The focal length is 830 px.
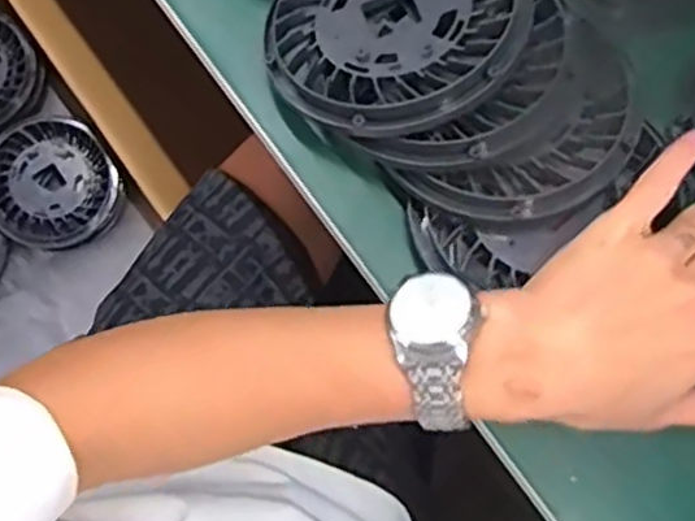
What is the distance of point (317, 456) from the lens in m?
0.566

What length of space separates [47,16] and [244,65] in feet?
1.724

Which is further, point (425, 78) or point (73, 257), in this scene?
point (73, 257)

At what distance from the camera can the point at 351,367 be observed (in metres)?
0.367

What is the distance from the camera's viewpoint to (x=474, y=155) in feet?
1.310

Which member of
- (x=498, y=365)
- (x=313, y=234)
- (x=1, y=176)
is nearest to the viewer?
(x=498, y=365)

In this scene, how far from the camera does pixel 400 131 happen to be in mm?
394

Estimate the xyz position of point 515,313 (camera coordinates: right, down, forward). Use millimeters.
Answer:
(69, 22, 356)

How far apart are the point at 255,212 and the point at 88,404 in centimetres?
23.5

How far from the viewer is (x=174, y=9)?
0.448 meters

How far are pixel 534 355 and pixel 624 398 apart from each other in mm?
43

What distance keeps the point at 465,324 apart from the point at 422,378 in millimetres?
29

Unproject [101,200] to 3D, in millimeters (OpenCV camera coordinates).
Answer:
(-255, -62, 840)

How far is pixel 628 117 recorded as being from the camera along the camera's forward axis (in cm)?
41.3

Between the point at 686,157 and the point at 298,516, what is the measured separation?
0.944ft

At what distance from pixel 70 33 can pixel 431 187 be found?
64.8 centimetres

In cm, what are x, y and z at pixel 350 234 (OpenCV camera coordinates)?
(0.1, -1.4, 44.1)

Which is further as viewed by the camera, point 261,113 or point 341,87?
point 261,113

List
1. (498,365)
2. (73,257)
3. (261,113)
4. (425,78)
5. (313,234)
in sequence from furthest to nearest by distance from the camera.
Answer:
(73,257)
(313,234)
(261,113)
(425,78)
(498,365)

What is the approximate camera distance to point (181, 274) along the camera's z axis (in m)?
0.563

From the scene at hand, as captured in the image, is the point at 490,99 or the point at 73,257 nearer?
the point at 490,99

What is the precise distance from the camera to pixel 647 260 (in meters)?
0.368

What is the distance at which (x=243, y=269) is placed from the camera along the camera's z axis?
22.36 inches
